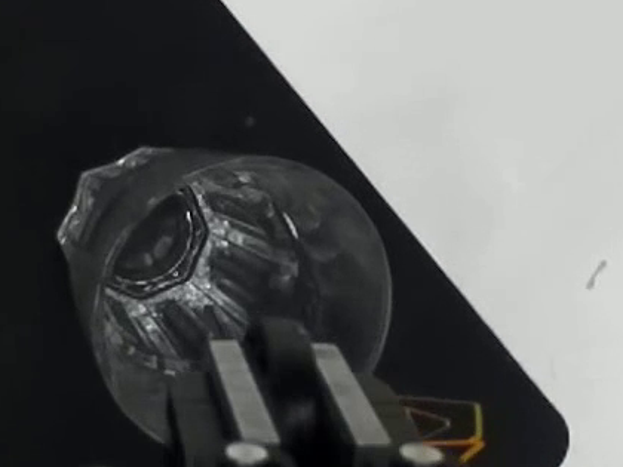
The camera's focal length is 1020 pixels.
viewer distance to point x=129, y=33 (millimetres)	350
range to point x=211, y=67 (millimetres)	363
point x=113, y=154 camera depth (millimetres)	356
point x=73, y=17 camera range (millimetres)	342
